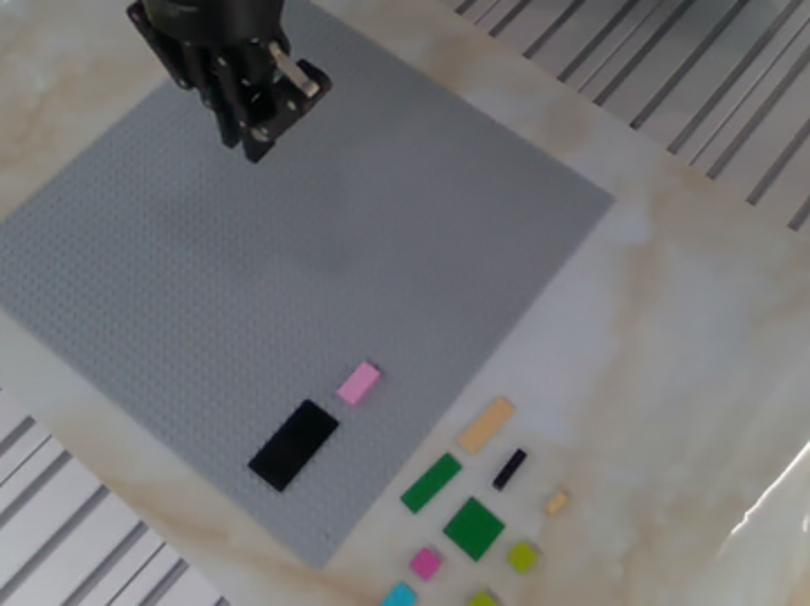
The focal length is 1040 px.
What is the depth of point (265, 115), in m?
0.599
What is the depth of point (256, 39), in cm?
54.1
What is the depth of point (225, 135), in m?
0.641
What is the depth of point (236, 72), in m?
0.568
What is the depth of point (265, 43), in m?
0.544
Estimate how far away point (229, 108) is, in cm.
63.1
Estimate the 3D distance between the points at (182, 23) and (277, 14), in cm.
5.0
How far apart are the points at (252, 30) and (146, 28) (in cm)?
10.0
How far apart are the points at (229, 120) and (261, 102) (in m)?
0.038
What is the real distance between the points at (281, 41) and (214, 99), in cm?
8.1
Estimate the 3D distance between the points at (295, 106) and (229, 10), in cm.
6.7
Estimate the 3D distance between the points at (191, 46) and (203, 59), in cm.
1.7
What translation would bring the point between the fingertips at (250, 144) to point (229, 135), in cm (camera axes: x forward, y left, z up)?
-0.9, 1.1, 0.5
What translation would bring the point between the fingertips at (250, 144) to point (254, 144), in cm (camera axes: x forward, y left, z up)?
-2.3, -0.7, -0.1
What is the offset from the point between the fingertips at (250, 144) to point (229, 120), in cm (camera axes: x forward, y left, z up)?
-1.7, 0.9, 1.4
